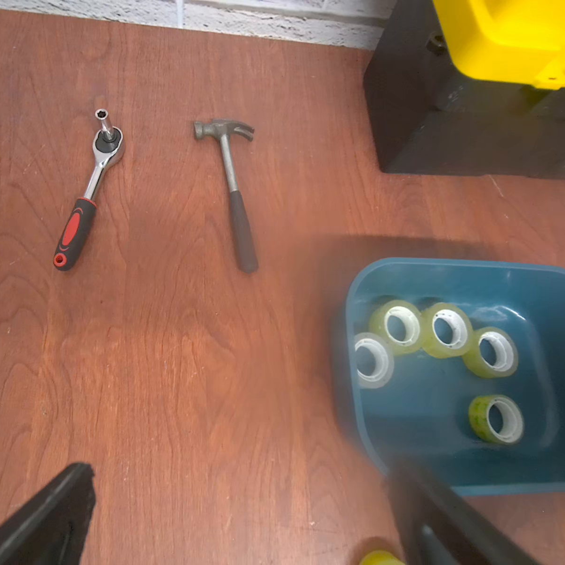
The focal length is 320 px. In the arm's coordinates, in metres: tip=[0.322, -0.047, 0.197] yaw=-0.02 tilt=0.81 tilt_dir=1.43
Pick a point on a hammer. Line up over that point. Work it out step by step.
Hammer: pixel (229, 161)
Going straight down, the gripper lands at: (218, 430)
Offset right in the image ≈ 0.005 m
Offset up in the image ≈ 0.252 m
Image right, in the arm's axes = (cos(yaw), sin(yaw)) = (cos(-0.02), sin(-0.02)) = (1.000, -0.020)
Image up, in the arm's axes = (-sin(yaw), cos(yaw)) = (0.020, 1.000)
Move = offset right × image right + offset up × image up = 0.005 × (1.000, -0.020) + 0.252 × (0.020, 1.000) = (0.010, 0.252) m
Goal = tip + move = (0.322, -0.047) + (0.010, 0.252) = (0.332, 0.205) m
Distance to move = √(0.010² + 0.252²) = 0.252 m
Lined up before moving (within 0.02 m)? 0.252 ≥ 0.02, so no
